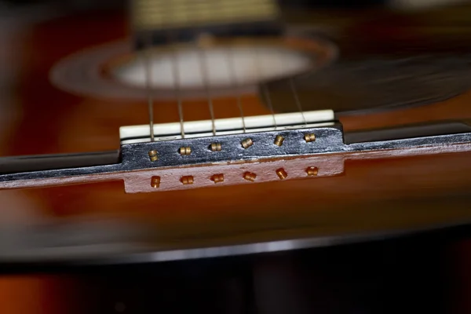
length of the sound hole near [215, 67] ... 3 in
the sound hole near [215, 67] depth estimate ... 15 in
